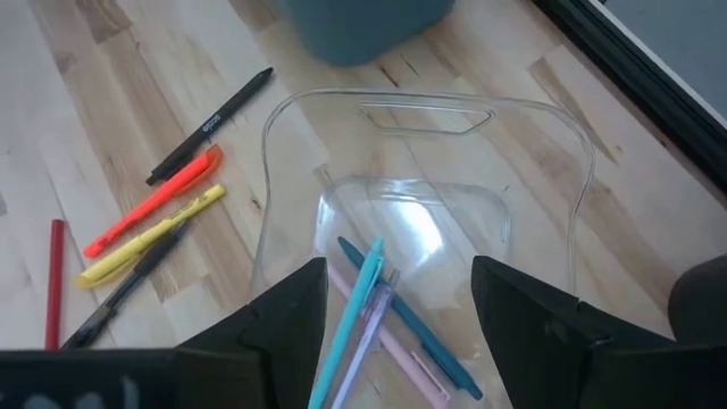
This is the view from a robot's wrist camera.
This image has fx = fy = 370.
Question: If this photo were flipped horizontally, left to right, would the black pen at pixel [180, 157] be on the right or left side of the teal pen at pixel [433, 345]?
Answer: right

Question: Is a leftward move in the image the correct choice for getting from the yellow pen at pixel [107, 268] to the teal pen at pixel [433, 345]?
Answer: no

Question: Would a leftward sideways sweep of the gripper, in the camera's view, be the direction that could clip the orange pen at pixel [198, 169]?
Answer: yes

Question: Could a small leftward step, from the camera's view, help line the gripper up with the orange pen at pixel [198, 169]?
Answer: yes

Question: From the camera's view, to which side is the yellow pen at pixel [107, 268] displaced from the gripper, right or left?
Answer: left

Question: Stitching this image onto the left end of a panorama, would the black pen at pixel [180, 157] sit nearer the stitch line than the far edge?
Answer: no

